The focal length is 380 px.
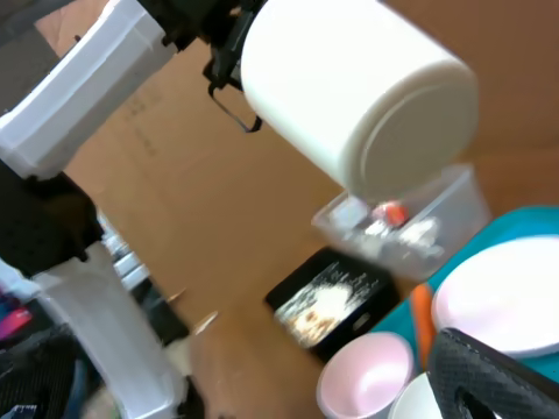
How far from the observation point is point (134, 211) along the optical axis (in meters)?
0.951

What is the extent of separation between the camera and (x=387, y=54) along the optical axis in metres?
0.134

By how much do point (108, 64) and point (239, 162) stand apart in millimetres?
683

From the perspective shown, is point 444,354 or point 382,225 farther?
point 382,225

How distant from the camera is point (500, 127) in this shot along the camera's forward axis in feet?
2.661

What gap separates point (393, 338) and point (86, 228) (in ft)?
1.239

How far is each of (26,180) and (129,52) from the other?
5.75 inches

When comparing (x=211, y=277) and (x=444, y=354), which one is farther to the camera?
(x=211, y=277)

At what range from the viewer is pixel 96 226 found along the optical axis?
1.267 feet

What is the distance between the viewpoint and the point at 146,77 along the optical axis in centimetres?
32.9

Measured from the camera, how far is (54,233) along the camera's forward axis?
0.320 meters

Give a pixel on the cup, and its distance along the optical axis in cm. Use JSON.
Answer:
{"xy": [348, 98], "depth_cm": 13.6}

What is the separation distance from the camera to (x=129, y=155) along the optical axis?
930 millimetres

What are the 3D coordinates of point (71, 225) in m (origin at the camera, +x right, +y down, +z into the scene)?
(-0.194, 0.015, 0.338)

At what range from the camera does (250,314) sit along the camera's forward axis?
0.861 m

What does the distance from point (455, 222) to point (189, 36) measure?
493mm

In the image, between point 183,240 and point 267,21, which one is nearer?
point 267,21

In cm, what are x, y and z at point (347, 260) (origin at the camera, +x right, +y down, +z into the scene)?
(13.5, 10.2, 77.0)
